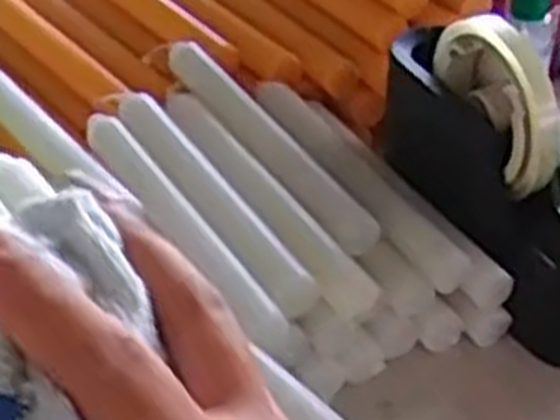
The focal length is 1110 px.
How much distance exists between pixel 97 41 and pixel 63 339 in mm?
541

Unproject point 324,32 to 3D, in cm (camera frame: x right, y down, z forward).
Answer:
(3.0, -11.2, 71.8)

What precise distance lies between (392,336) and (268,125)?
0.149 meters

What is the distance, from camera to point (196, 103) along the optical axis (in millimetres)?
656

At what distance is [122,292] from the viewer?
0.897 ft

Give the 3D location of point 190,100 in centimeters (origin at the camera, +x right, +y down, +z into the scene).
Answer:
(-4.9, -6.2, 65.9)

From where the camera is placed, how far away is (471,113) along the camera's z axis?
565 millimetres

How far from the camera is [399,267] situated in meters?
0.552

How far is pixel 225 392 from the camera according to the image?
27.0 centimetres

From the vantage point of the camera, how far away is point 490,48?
54.1cm

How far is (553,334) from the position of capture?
0.546m

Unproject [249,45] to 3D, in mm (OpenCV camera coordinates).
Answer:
(-17, -100, 704)

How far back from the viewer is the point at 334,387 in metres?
0.533

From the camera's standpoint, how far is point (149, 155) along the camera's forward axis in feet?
2.009

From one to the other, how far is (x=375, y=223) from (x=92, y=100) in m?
0.228
